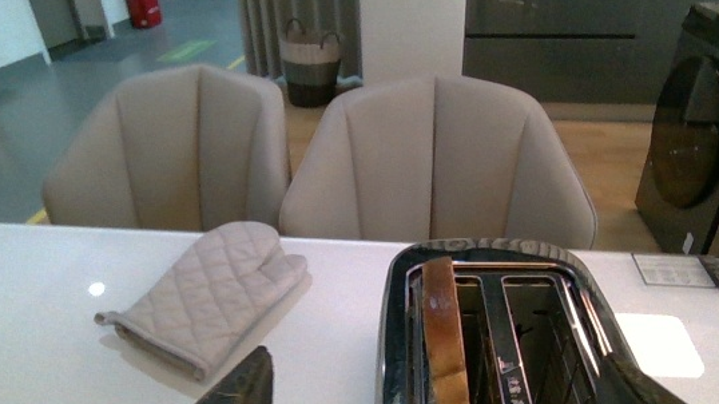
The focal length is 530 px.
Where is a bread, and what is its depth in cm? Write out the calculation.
Position in the image: (441, 316)
Opposite edges: (427, 353), (463, 349)
Size in pixels = √((463 - 427)² + (353 - 349)²) = 36 px
Physical size ≈ 2.1 cm
Distance from the camera = focal length · physical size / size in pixels = 530 · 2.1 / 36 = 30.9 cm
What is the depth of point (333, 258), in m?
0.760
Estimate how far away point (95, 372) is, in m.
0.567
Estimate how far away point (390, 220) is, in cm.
93.1
